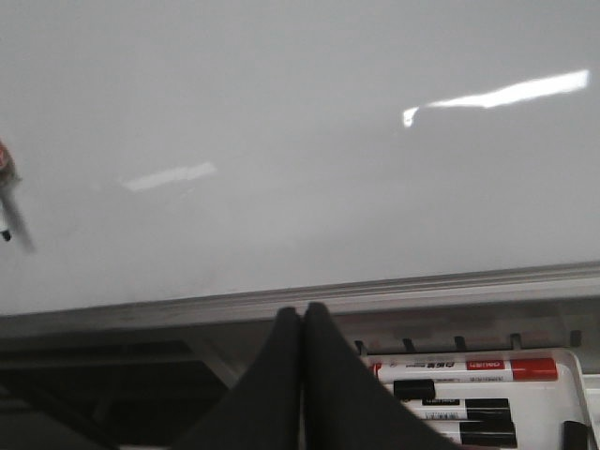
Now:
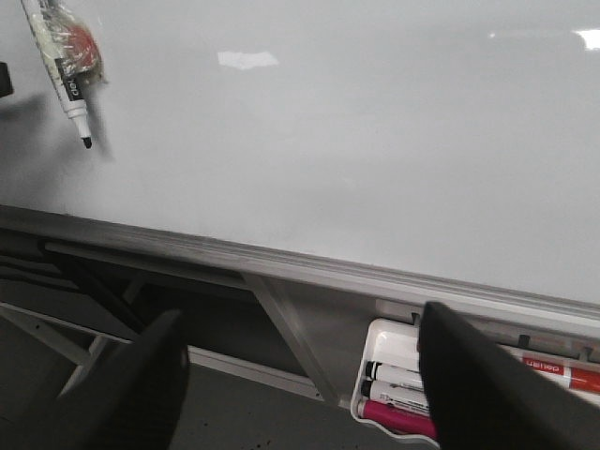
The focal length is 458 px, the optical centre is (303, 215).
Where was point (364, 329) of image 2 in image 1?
hidden
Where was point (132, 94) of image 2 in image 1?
[45, 183]
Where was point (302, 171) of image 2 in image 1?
[208, 216]
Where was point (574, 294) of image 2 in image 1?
[459, 268]
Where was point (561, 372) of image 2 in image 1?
[502, 366]
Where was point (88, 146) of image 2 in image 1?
[7, 239]
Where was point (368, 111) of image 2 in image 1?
[251, 149]
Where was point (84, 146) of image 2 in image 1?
[4, 240]
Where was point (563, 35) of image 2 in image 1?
[382, 54]
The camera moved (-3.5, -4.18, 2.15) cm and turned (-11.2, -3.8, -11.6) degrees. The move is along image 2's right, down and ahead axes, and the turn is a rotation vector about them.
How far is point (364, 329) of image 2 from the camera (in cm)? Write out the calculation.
Same point in image 1: hidden, so can't triangulate
Estimated depth: about 43.6 cm
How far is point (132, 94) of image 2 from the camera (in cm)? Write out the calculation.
Same point in image 1: (45, 183)
Lens distortion: small
Without the rotation = (45, 183) rotated by (11.2, 3.8, 11.6) degrees = (94, 44)
Parallax in y = 44 - 94 = -50 px
Pixels from centre = 44 - 215 = -171 px
Depth = (focal length * move down - pixels from centre * move ahead) / parallax = (458 * (-4.18) - (-171) * 2.15) / (-50) = (-1914.44 - (-367.65)) / (-50) = -1546.79 / (-50) = 30.9 cm
